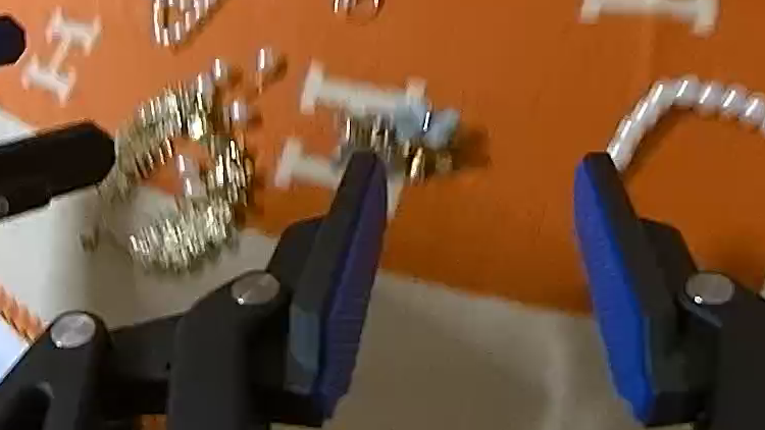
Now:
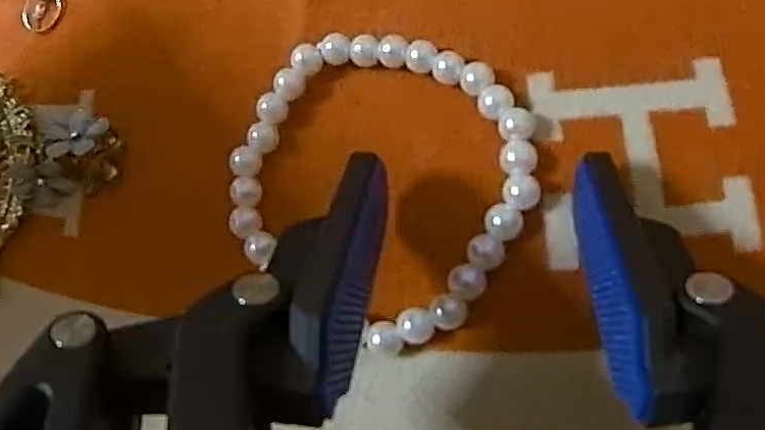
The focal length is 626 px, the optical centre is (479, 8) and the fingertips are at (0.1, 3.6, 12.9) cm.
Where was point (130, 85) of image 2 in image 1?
[468, 87]
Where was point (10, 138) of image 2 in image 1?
[335, 113]
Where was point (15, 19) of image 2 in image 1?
[318, 0]
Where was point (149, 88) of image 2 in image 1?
[490, 93]
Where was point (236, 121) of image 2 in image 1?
[588, 138]
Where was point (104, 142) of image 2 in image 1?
[452, 134]
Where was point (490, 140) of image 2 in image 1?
out of view
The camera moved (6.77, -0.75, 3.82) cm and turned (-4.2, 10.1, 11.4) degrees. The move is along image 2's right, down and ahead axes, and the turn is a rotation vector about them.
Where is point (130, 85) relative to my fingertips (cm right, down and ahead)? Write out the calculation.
In image 1: (468, 87)
Lens distortion: too large to triangulate
Depth by eye ≈ 16.4 cm
Right of the camera ≈ -10.4 cm
Down from the camera ≈ 2.3 cm
From the fingertips = (right, down, depth) - fingertips = (-10.4, 2.3, 16.4) - (0.1, 3.6, 12.9) = (-10.5, -1.3, 3.5) cm
Between the fingers? no
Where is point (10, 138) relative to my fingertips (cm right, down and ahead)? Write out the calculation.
In image 1: (335, 113)
Lens distortion: too large to triangulate
Depth by eye ≈ 14.6 cm
Right of the camera ≈ -14.1 cm
Down from the camera ≈ 3.9 cm
From the fingertips = (right, down, depth) - fingertips = (-14.1, 3.9, 14.6) - (0.1, 3.6, 12.9) = (-14.2, 0.3, 1.7) cm
Between the fingers? no
